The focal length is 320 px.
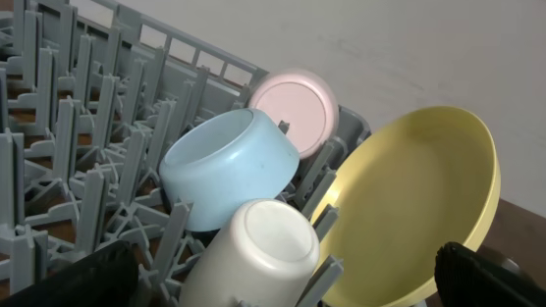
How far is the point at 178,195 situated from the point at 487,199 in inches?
7.91

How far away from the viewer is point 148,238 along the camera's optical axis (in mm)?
261

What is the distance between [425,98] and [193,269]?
0.55m

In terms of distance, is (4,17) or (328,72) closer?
(4,17)

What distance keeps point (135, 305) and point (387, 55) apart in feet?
1.75

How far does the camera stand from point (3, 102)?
0.24 m

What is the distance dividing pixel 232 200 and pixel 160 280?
3.09 inches

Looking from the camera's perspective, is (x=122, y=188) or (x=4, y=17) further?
(x=4, y=17)

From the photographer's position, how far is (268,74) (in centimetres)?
38.3

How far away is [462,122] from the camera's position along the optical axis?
0.23 meters

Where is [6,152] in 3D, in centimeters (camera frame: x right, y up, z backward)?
(-15.5, 0.1, -18.8)

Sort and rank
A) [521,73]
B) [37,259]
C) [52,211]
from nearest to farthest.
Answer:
[37,259]
[52,211]
[521,73]

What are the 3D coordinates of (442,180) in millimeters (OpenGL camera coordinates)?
(129, -21, -238)

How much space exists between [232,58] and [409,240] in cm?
30.3

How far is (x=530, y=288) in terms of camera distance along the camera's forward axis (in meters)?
0.06

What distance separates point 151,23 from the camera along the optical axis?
402 millimetres

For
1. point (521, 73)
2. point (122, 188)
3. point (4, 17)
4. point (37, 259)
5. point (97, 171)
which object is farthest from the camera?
point (521, 73)

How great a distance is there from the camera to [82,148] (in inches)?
12.00

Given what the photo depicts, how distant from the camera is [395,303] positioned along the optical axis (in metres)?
0.19

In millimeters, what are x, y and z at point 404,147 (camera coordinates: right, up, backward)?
(125, 6, -300)

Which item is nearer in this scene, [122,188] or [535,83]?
[122,188]

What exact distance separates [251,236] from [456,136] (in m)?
0.18

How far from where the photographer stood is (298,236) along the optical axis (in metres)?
0.19
